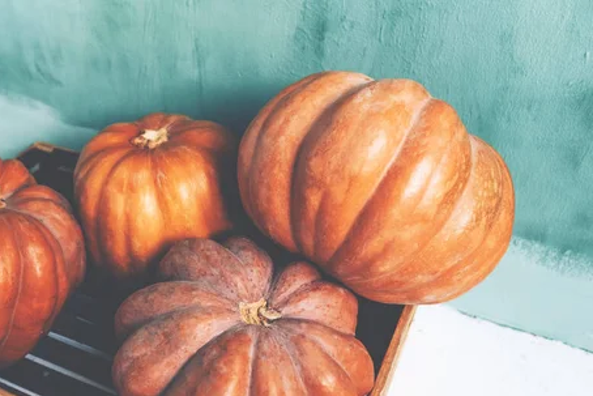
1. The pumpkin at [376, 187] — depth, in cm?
89.2 centimeters
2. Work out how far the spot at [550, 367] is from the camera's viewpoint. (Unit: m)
1.152 meters
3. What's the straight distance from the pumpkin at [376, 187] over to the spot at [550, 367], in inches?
17.1 inches
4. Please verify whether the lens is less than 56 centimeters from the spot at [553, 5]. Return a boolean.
false
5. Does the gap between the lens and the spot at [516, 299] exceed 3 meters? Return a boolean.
false
